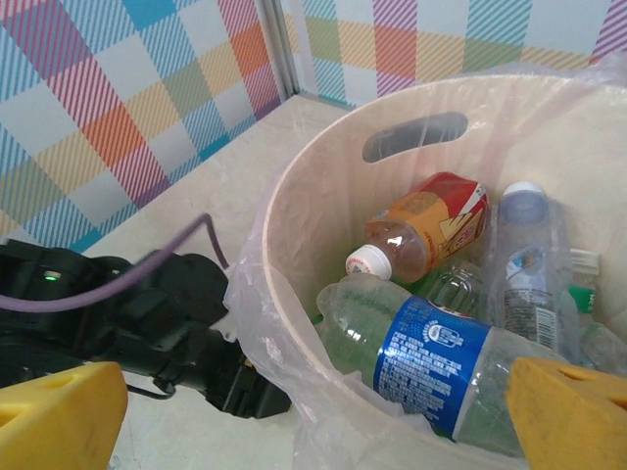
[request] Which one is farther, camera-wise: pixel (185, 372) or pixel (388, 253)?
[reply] Farther: pixel (185, 372)
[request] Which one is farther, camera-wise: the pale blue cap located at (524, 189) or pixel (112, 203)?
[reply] Farther: pixel (112, 203)
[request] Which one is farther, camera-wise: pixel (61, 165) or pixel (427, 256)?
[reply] Farther: pixel (61, 165)
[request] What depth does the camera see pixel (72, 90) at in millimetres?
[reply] 626 mm.
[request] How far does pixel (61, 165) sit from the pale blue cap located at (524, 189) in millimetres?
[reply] Just about 702 mm.
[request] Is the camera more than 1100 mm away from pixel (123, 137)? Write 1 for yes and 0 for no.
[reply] 0
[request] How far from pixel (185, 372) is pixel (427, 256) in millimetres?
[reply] About 223 mm.
